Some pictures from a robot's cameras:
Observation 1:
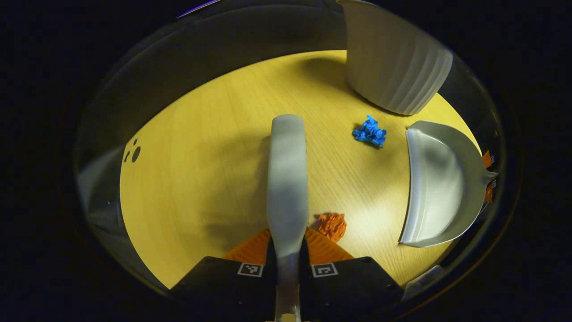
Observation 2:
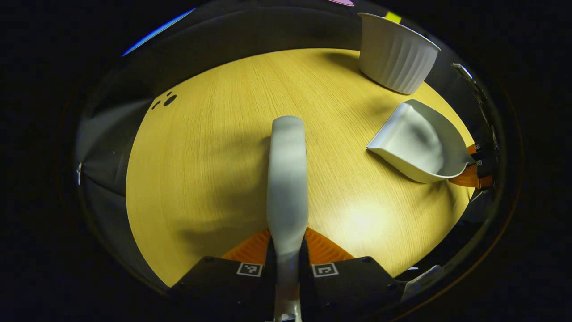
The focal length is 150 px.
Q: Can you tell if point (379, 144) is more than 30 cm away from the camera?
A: No
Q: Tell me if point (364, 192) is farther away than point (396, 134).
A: No
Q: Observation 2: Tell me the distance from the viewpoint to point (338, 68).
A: The camera is 23 cm from point (338, 68).
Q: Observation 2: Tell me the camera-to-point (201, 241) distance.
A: About 13 cm.
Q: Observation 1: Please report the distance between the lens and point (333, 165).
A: Depth: 16 cm.
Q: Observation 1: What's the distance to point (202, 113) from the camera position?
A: I'd estimate 22 cm.
